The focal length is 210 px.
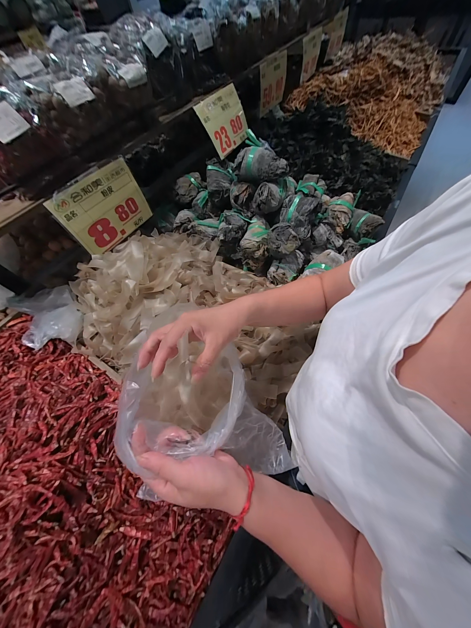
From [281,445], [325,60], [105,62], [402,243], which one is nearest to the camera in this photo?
[402,243]

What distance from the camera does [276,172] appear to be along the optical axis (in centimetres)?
53.1

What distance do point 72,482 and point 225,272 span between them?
1.682 ft

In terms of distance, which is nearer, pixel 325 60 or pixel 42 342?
pixel 42 342

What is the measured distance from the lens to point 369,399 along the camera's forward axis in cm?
17.9

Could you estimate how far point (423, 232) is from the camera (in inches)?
7.98

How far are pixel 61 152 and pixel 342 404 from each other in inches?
25.02

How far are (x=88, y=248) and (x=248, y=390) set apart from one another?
0.489m

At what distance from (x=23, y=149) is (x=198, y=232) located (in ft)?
1.178

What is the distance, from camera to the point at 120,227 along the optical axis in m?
0.551

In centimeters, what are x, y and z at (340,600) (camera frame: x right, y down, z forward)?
(11.2, 30.4, 22.8)

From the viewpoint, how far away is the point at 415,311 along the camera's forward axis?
0.173 metres

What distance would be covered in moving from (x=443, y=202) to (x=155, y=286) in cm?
45.2

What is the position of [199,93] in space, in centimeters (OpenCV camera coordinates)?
(-10.2, -62.4, 60.7)

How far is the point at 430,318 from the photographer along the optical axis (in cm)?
16.0

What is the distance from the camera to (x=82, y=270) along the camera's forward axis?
50.2 cm

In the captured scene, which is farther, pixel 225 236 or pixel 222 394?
pixel 225 236

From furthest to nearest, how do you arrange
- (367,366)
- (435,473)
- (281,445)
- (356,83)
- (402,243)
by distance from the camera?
(356,83), (281,445), (402,243), (367,366), (435,473)

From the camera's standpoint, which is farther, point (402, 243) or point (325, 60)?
point (325, 60)

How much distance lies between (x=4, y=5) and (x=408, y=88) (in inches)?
90.05

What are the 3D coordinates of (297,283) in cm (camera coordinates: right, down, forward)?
(10.9, -5.3, 38.0)

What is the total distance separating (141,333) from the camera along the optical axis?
1.426ft

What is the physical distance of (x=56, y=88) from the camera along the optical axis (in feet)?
1.251
